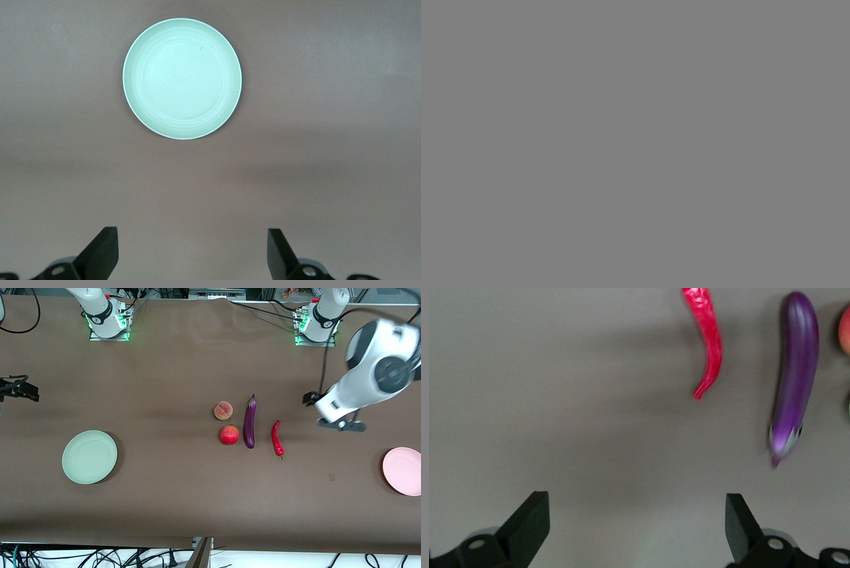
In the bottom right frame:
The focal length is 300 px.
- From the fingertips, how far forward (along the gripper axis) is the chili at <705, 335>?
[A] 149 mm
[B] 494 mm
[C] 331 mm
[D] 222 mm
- D
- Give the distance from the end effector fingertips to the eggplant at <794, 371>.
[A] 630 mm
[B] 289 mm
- B
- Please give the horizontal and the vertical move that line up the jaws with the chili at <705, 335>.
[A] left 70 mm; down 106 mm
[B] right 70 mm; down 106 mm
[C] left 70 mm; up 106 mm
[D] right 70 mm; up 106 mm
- D
